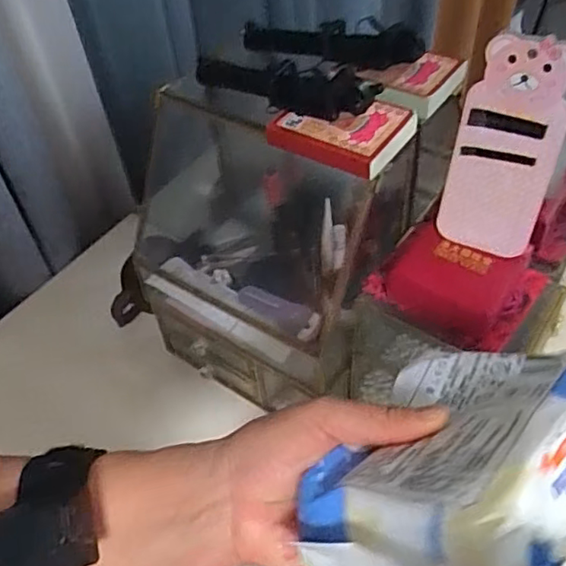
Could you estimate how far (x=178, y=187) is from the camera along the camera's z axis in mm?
1003

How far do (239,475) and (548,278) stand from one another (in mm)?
369

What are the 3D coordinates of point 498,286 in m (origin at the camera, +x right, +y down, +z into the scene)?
(0.177, 0.003, 0.502)

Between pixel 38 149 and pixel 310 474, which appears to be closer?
pixel 310 474

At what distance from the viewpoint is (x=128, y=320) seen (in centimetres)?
80.6

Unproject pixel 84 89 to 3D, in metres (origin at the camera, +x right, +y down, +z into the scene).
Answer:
(-0.328, -0.320, 1.003)

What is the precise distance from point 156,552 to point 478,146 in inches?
14.24

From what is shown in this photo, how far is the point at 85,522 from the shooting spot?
261 mm

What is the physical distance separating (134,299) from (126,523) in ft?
1.658

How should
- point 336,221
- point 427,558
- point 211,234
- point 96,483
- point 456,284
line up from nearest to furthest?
point 427,558, point 96,483, point 456,284, point 336,221, point 211,234

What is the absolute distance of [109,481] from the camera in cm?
30.2

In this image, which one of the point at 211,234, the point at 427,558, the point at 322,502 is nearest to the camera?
the point at 427,558

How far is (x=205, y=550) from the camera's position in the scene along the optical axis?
289 millimetres

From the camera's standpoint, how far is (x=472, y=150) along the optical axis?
473 mm

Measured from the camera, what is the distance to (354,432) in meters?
0.294

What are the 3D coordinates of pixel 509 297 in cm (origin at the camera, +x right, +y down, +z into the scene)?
(18.9, 1.2, 51.3)

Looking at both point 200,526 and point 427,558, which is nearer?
point 427,558

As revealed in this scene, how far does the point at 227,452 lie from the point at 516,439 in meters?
0.134

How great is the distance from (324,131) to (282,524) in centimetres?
32.1

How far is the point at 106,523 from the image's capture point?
0.293m

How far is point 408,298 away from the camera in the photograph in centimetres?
51.4

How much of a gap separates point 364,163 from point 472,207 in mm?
100
